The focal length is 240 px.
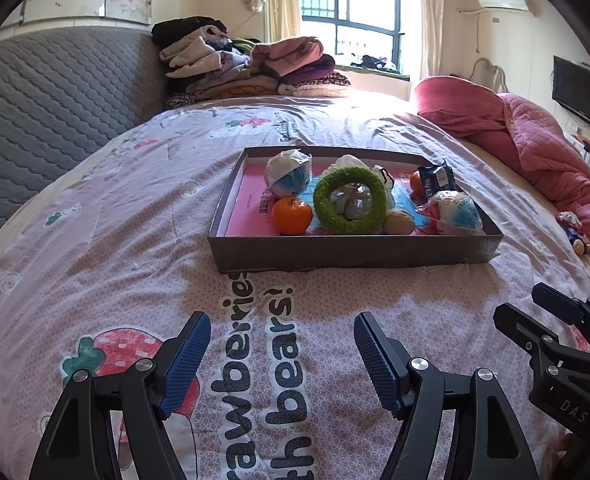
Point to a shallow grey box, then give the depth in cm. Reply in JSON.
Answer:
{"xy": [350, 252], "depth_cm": 19.0}

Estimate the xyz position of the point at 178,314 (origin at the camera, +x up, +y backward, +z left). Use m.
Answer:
(-0.054, -0.156, 0.085)

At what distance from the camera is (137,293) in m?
0.168

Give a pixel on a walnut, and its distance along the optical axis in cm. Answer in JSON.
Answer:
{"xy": [398, 222], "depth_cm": 21.1}

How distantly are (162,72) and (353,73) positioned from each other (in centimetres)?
217.8

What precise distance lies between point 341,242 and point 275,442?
0.474 feet

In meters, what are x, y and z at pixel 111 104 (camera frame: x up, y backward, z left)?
(0.531, -0.616, 0.686)

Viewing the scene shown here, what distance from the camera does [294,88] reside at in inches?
40.35

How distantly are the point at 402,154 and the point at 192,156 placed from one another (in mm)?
367

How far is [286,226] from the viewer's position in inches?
8.62

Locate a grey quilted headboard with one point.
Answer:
(53, 99)

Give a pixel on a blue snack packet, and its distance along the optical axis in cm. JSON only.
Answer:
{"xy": [437, 180], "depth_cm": 24.6}

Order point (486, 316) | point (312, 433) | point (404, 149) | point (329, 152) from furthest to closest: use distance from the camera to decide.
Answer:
point (404, 149), point (329, 152), point (486, 316), point (312, 433)

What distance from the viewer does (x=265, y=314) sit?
0.161m

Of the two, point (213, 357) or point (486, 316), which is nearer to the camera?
point (213, 357)

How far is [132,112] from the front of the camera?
74.7cm

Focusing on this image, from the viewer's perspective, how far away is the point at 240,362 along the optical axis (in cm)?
13.0

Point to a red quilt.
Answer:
[524,138]

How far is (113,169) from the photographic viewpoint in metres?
0.372

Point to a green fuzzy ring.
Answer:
(348,206)

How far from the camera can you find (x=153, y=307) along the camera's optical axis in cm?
15.9

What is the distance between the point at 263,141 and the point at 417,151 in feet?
1.092

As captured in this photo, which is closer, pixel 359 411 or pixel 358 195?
pixel 359 411
